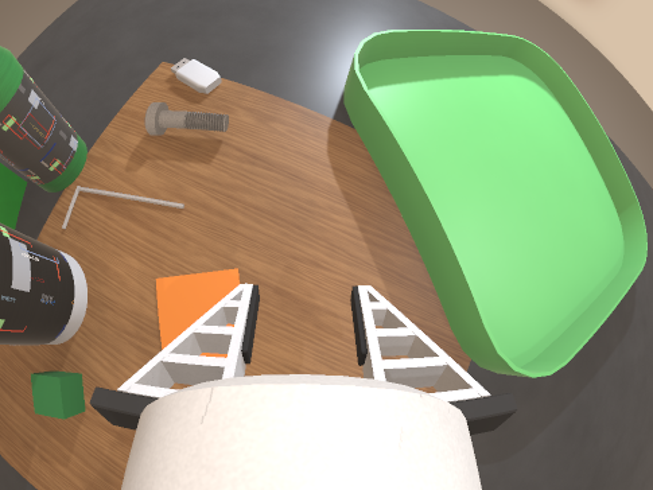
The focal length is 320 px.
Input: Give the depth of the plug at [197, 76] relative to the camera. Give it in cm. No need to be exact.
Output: 19 cm, roughly.
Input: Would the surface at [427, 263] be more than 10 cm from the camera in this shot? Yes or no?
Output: Yes
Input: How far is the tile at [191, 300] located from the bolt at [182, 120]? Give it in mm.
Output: 112 mm
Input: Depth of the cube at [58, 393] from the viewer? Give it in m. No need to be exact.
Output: I'd estimate 0.11 m.
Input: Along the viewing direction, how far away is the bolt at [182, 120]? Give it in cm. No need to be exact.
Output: Approximately 17 cm.
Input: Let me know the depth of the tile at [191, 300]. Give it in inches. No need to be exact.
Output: The camera is 6 in from the tile at [191, 300].
